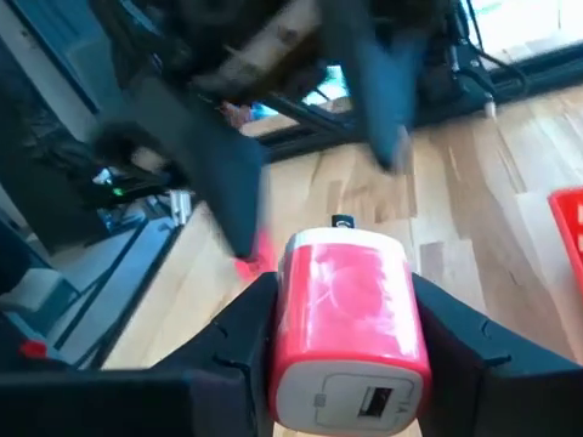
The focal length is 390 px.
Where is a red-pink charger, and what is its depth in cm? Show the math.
Location: (350, 365)
Edges: (275, 326), (423, 339)
Size in pixels = sqrt((423 - 275)^2 + (339 - 326)^2) = 149 px
Actual size: about 2.8 cm
Distance from the camera = focal length * actual size / size in pixels = 390 * 2.8 / 149 = 7.3 cm
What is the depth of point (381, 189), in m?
0.444
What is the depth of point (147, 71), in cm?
15.5
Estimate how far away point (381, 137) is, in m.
0.108
